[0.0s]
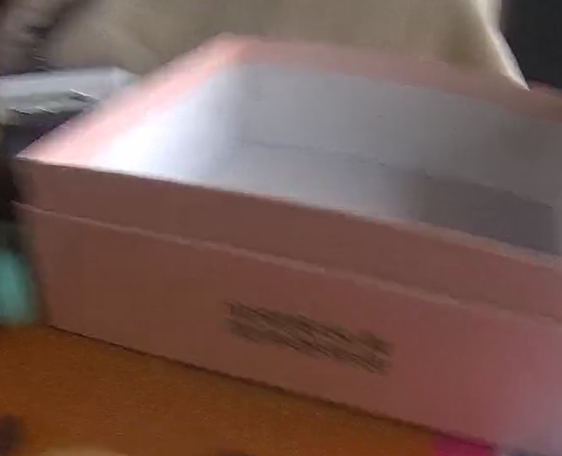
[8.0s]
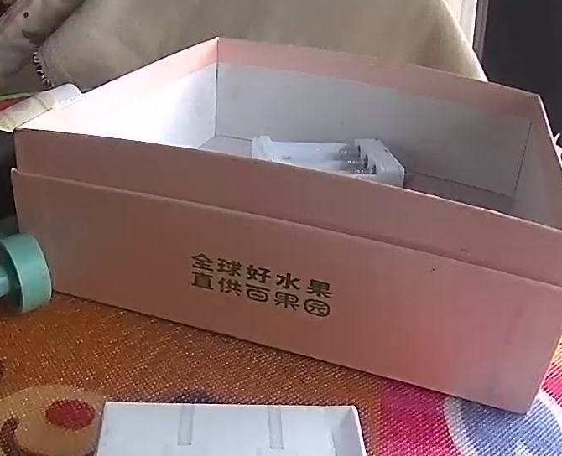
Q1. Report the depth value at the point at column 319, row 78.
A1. ~36.3 centimeters.

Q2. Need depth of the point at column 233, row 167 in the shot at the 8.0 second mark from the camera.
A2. ~19.1 centimeters.

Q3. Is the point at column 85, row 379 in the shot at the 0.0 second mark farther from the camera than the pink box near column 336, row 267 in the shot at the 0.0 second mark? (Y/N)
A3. Y.

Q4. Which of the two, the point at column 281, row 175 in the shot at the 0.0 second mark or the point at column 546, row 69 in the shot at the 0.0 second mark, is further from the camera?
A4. The point at column 546, row 69 in the shot at the 0.0 second mark.

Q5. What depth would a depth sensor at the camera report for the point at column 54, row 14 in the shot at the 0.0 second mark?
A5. ~51.4 centimeters.

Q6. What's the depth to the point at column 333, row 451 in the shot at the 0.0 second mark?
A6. ~17.9 centimeters.

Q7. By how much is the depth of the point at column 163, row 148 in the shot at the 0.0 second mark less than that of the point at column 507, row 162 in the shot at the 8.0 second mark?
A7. 6.0 centimeters.

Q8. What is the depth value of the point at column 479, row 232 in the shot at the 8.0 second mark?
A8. ~17.6 centimeters.

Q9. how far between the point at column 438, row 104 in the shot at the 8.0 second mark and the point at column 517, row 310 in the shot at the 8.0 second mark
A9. ~19.4 centimeters.

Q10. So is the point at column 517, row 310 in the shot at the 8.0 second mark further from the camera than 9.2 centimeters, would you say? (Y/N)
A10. Y.

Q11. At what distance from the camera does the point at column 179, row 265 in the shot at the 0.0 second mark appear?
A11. ~18.7 centimeters.

